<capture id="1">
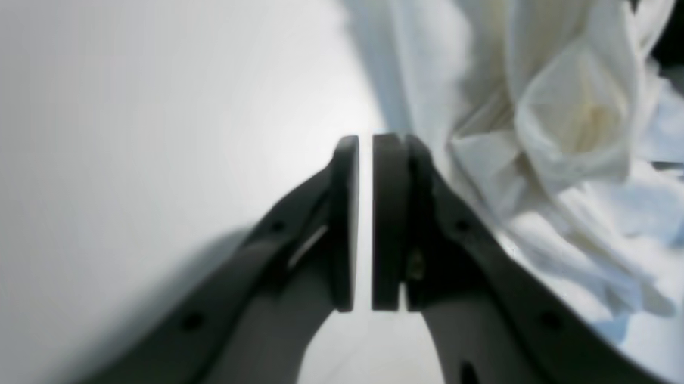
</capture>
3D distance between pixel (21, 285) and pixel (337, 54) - 5.1 in
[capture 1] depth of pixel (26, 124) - 4.9 in
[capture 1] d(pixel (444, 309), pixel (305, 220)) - 1.4 in
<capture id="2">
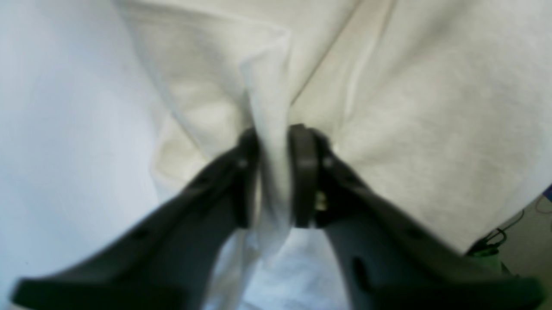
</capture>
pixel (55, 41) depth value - 4.2 in
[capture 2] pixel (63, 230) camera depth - 6.0 in
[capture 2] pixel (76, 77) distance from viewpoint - 4.5 in
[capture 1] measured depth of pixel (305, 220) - 3.4 in
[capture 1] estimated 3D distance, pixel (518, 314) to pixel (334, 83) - 5.0 in
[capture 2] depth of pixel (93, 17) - 4.0 in
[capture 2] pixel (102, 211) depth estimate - 5.6 in
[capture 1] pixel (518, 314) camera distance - 2.4 in
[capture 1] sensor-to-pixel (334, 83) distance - 6.6 in
